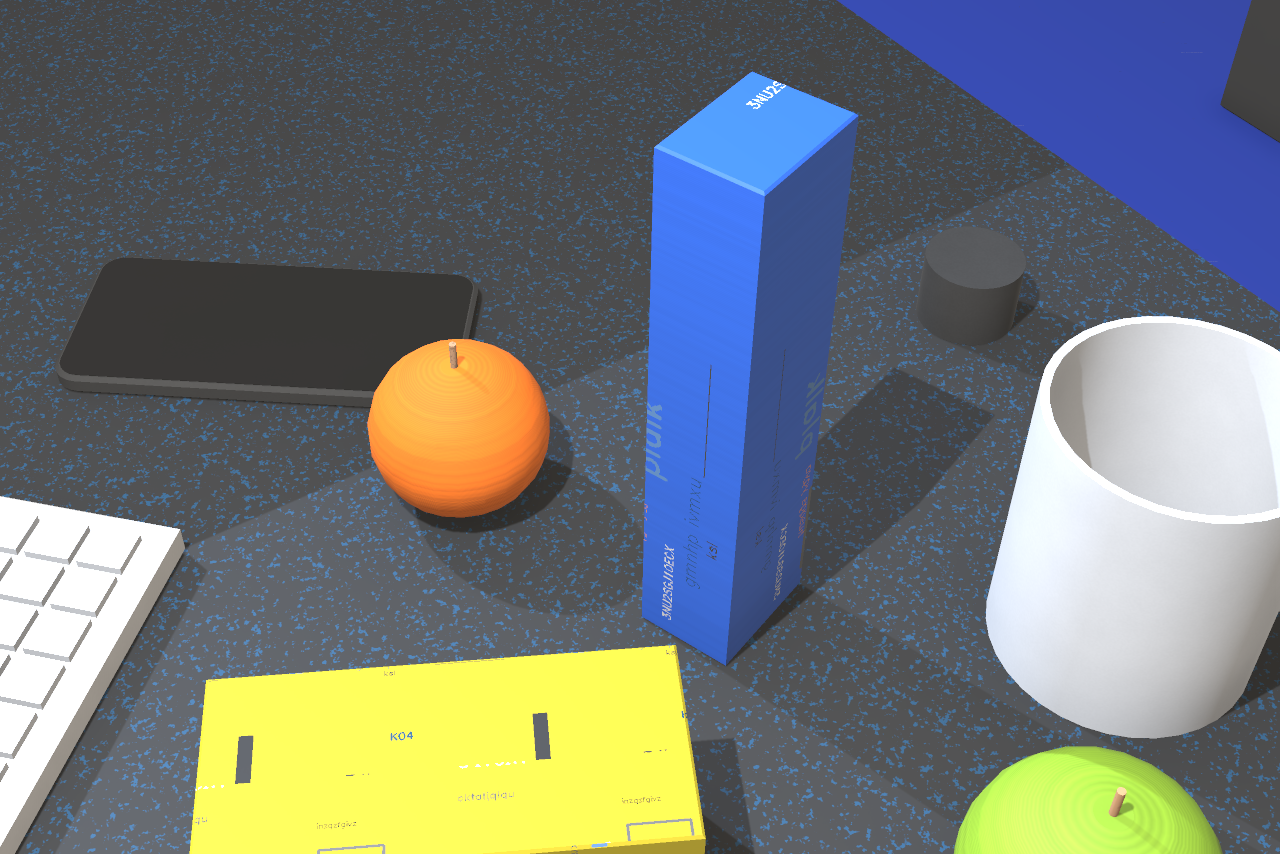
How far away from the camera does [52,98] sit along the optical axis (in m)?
0.796

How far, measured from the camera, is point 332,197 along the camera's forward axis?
0.744m

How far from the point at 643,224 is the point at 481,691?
0.317m

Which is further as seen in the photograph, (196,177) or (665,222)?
(196,177)

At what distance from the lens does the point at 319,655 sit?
56.3 centimetres

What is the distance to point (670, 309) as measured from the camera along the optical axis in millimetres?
475

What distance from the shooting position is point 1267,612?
515mm

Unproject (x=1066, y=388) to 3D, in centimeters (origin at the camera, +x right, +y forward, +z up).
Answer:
(13.6, 54.0, 1.2)

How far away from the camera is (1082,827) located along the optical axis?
442mm

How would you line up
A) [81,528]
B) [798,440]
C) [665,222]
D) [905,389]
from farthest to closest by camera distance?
[905,389]
[81,528]
[798,440]
[665,222]

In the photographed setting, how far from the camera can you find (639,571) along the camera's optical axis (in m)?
0.591

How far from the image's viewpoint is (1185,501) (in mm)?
581

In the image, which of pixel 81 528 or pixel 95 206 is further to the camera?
pixel 95 206

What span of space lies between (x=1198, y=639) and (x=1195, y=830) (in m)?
0.078

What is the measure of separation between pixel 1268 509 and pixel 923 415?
143 mm

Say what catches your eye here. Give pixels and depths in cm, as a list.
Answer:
- box [739, 354]: 46.8 cm

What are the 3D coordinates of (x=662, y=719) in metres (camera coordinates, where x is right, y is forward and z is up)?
(0.006, 0.458, -0.079)

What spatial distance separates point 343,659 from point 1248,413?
12.04 inches
